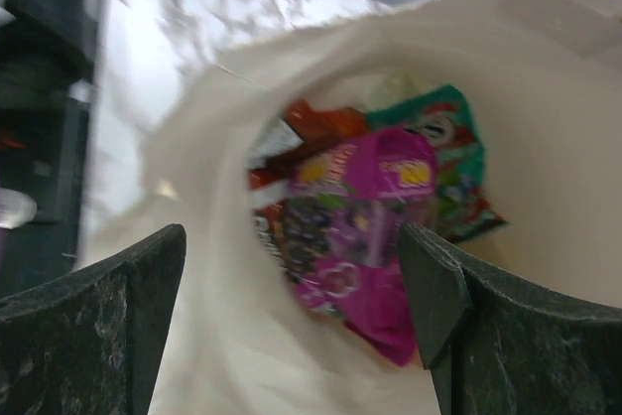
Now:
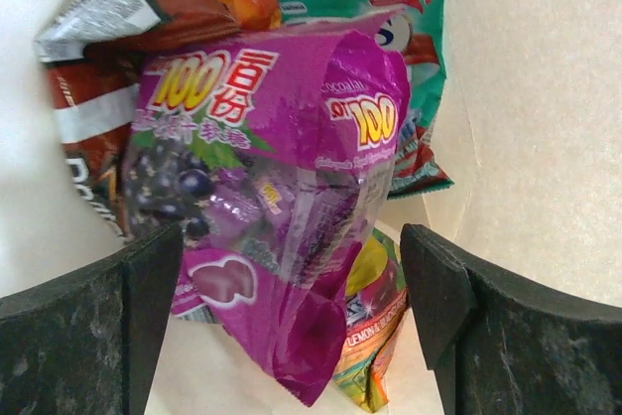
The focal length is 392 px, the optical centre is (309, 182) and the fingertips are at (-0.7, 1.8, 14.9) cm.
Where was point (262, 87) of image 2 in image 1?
[350, 162]
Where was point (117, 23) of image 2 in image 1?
[282, 145]
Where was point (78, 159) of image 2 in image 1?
[262, 217]
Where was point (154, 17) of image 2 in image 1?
[300, 140]
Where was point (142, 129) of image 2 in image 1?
[293, 196]
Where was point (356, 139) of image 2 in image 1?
[397, 178]
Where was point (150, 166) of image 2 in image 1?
[296, 213]
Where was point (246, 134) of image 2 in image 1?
[344, 187]
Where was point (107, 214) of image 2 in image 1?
[273, 251]
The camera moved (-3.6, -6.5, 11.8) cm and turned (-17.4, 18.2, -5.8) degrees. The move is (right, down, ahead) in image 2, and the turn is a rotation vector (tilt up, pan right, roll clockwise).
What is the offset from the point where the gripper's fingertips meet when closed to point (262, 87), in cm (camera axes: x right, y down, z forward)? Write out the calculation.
Same point in image 1: (350, 162)
Lens distortion: small
With the camera's turn undone = (350, 162) rotated by (17.4, -18.2, 5.8) degrees = (230, 33)
Shift in y = 33 - 87 = -54 px
Pixels from centre = 33 - 182 = -149 px
Depth = (focal length × move down - pixels from centre × move ahead) / shift = (392 × (-6.5) - (-149) × 11.8) / (-54) = (-2548 - (-1758.2)) / (-54) = -789.8 / (-54) = 14.6 cm
Right of the camera = (x - centre x) × depth / focal length = (262 - 309) × 14.6 / 392 = -1.8 cm
Down from the camera = (y - centre y) × depth / focal length = (87 - 182) × 14.6 / 392 = -3.5 cm
From the fingertips = (right, down, depth) - fingertips = (-1.8, -3.5, 14.6) - (-0.7, 1.8, 14.9) = (-1.1, -5.3, -0.3) cm
Is that point where the fingertips would close? no
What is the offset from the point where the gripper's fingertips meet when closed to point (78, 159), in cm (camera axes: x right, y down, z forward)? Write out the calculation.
Same point in image 1: (262, 217)
Lens distortion: small
With the camera's turn undone = (262, 217) rotated by (17.4, -18.2, 5.8) degrees = (125, 81)
Shift in y = 81 - 159 = -78 px
Pixels from centre = 81 - 182 = -101 px
Depth = (focal length × move down - pixels from centre × move ahead) / shift = (392 × (-6.5) - (-101) × 11.8) / (-78) = (-2548 - (-1191.8)) / (-78) = -1356.2 / (-78) = 17.4 cm
Right of the camera = (x - centre x) × depth / focal length = (78 - 309) × 17.4 / 392 = -10.3 cm
Down from the camera = (y - centre y) × depth / focal length = (159 - 182) × 17.4 / 392 = -1.0 cm
From the fingertips = (right, down, depth) - fingertips = (-10.3, -1.0, 17.4) - (-0.7, 1.8, 14.9) = (-9.6, -2.8, 2.5) cm
Is that point where the fingertips would close? no
